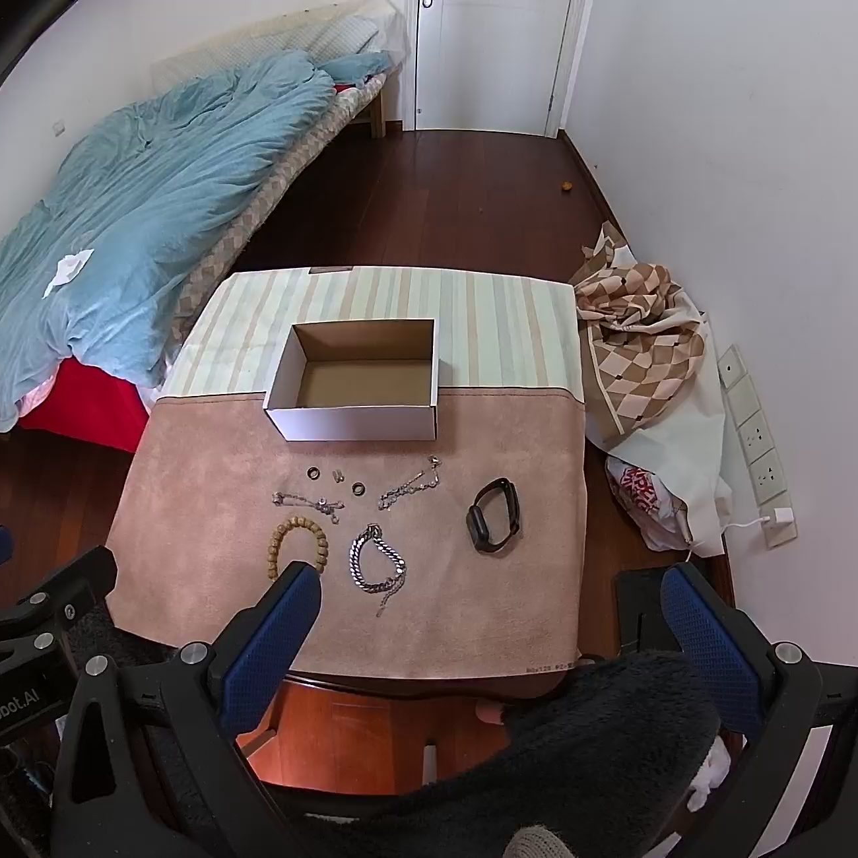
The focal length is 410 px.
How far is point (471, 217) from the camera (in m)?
1.410
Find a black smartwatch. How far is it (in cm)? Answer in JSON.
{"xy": [477, 525], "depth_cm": 37.9}
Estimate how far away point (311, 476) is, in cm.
41.7
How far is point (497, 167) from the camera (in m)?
1.669
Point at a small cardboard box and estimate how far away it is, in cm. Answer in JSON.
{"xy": [345, 379], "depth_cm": 47.3}
